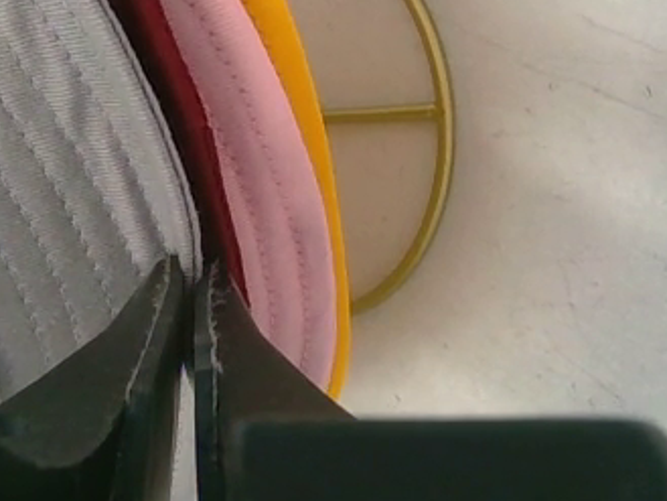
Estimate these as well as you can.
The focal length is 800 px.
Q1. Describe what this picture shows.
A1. Dark gripper fingers are at the stitched fabric brims of several overlapping hats in grey, dark red, pink and yellow-orange, with a curved gold-coloured metal frame beside them against a pale surface.

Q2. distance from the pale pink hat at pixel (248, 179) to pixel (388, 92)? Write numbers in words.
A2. Four inches.

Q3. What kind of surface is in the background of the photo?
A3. The background is a pale, off-white surface with faint scuffs and marks.

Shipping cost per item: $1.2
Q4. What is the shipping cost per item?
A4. The shipping cost is $1.2 per item.

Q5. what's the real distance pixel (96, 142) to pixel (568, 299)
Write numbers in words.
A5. Five inches.

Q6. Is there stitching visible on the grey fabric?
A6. Yes, there are rows of stitching.

